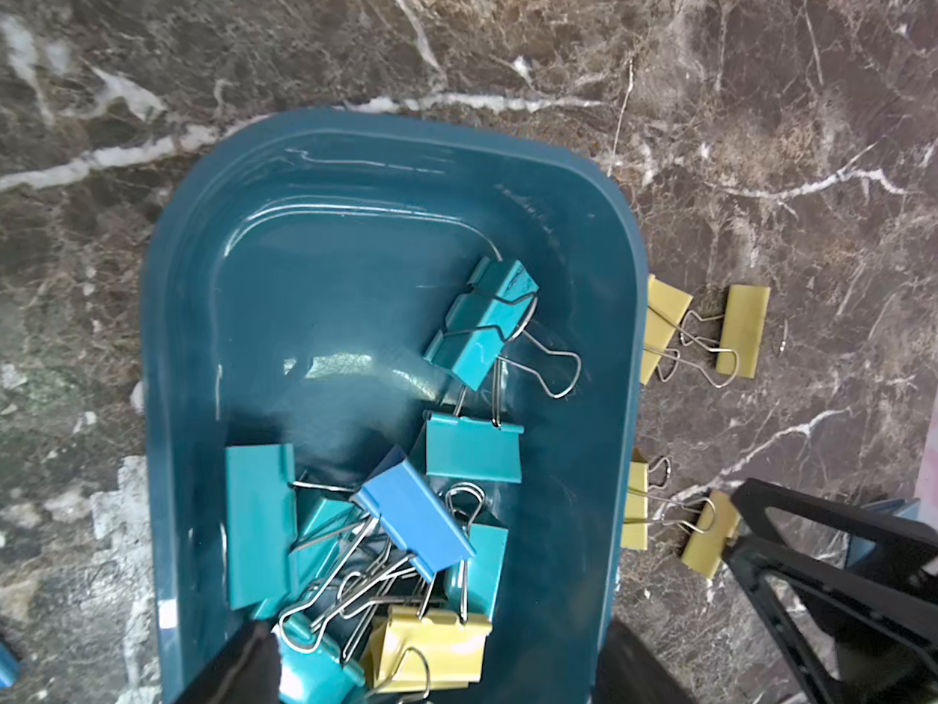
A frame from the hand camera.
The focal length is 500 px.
When pixel columns are numbered from the left, which object has the smaller column index, the blue binder clip at (x=487, y=317) or the teal clip at (x=318, y=683)?
the teal clip
Suppose the teal clip at (x=318, y=683) leans over sideways onto the blue binder clip at (x=487, y=317). Which side of the teal clip at (x=318, y=683) should be propped, right or left, camera's view?
right
